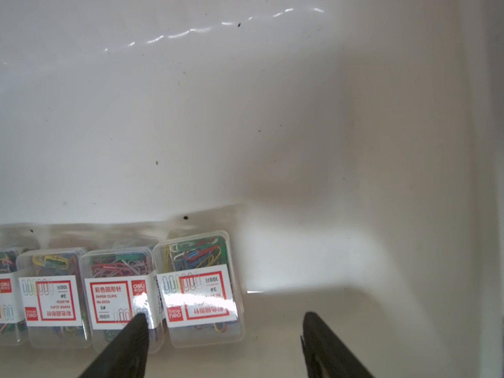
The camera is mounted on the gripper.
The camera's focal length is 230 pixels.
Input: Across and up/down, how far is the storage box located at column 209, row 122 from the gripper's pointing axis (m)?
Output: It's 0.012 metres left and 0.060 metres up in the gripper's frame.
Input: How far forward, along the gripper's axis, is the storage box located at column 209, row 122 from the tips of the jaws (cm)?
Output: Still 10.8 centimetres.
